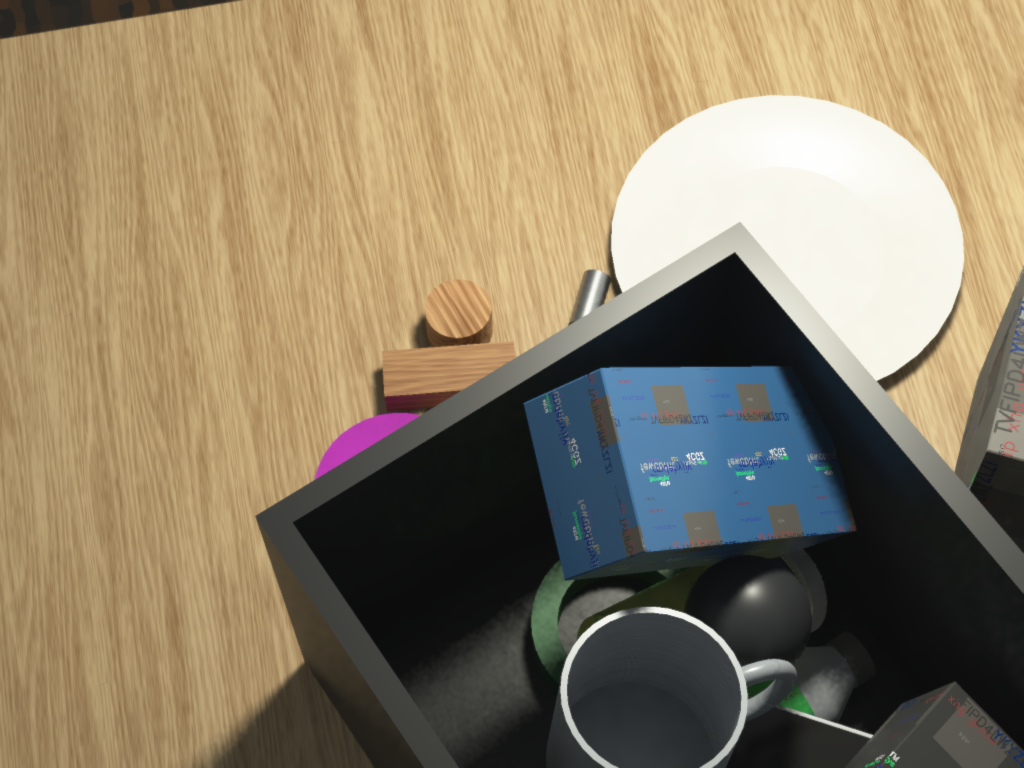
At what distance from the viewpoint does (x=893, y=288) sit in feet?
4.282

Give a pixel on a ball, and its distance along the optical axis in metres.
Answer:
[753,608], 1.035 metres

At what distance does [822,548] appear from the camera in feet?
3.942

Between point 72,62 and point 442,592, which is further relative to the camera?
point 72,62

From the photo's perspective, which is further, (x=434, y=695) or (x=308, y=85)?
(x=308, y=85)

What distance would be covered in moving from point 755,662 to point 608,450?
12.7cm

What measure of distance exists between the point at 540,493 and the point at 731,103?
1.095ft

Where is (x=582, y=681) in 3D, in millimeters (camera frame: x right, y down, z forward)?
(36, 151, 1037)

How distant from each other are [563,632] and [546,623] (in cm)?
2.6

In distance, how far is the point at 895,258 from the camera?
51.82 inches

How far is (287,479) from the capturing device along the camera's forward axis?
1261 millimetres

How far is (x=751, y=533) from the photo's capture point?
1.025 metres

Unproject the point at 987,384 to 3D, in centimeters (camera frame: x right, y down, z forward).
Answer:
(27.5, 0.0, 117.7)

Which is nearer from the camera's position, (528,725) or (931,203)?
(528,725)

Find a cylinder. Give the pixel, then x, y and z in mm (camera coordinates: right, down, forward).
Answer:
(458, 314), at (-34, -44, 1278)

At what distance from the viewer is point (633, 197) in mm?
1331

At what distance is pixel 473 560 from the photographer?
1204mm

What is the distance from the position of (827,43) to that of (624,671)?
1.775 feet

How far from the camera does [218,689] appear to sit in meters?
1.201
